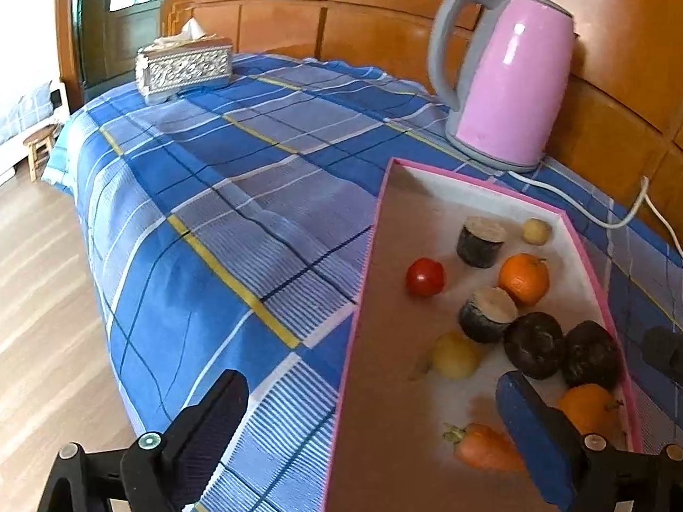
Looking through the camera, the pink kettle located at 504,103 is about 318 mm away.
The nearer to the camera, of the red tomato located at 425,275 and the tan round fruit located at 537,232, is the red tomato.
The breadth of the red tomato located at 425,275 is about 25 mm.
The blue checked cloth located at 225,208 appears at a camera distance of 239 mm.
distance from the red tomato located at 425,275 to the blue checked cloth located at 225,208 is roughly 165 mm
